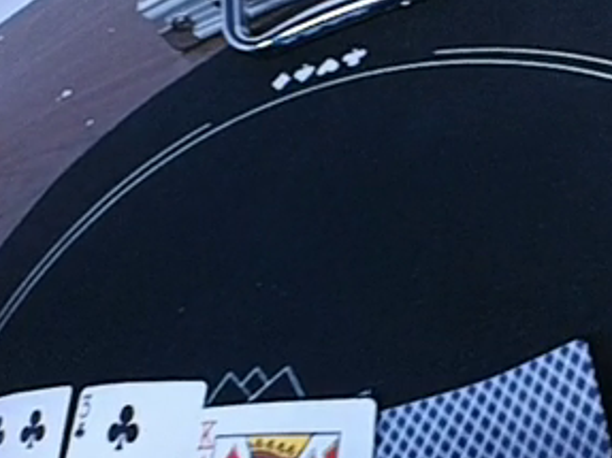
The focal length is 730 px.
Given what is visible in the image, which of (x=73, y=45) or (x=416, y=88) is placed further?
(x=73, y=45)

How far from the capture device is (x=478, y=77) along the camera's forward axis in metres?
0.222

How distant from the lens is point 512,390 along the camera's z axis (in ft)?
0.524

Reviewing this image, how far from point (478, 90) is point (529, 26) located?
0.097 feet

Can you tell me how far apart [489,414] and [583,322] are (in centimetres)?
3.1

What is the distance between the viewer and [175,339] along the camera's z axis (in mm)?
236

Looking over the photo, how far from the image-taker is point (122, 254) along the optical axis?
0.915 ft

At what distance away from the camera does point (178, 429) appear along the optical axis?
213 mm

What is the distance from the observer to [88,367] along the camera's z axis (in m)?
0.255

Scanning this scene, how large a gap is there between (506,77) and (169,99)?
166 millimetres

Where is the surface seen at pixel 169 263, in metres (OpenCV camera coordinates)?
(-0.049, 0.012, 0.259)

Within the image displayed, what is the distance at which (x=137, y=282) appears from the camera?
26.3cm

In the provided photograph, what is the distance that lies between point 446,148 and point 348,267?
46mm

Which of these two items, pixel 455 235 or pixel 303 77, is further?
pixel 303 77

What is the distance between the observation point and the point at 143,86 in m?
0.353

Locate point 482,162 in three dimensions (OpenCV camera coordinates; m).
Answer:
(0.050, -0.019, 0.202)

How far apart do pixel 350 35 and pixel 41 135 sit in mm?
208

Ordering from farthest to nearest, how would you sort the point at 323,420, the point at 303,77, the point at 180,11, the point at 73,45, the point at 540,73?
the point at 73,45, the point at 180,11, the point at 303,77, the point at 540,73, the point at 323,420

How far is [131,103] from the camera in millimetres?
350

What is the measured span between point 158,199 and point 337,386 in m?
0.128

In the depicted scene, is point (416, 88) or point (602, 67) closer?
point (602, 67)

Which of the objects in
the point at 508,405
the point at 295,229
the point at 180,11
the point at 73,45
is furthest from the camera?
the point at 73,45

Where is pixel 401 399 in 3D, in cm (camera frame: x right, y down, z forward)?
(2.4, 4.3, 17.6)
